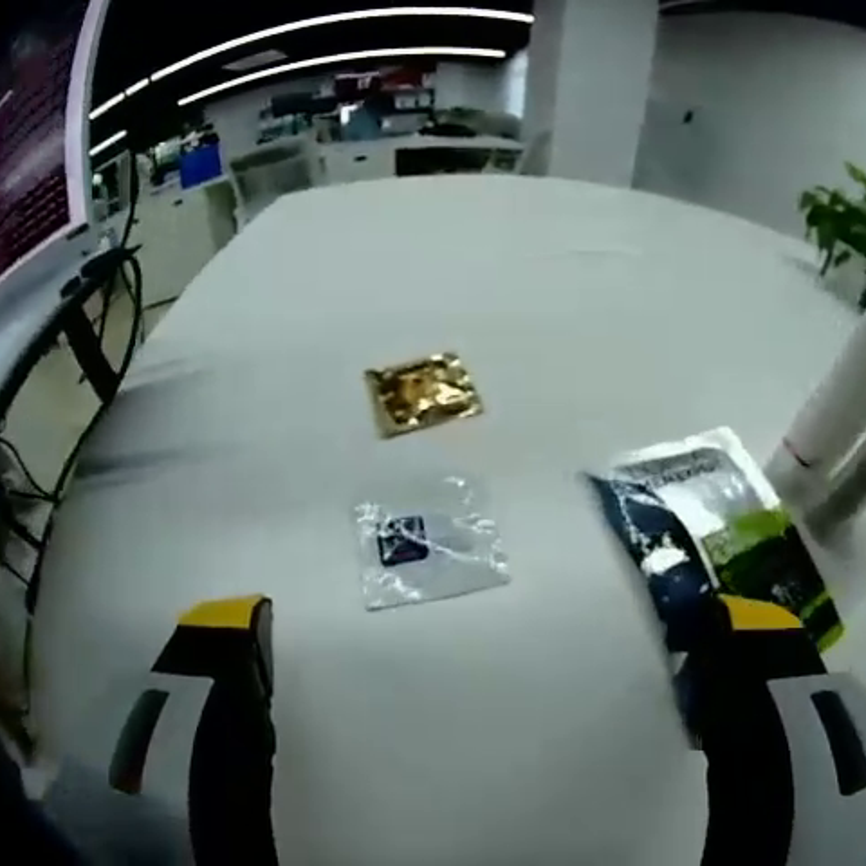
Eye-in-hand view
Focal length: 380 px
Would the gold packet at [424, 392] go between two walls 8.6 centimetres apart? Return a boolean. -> true
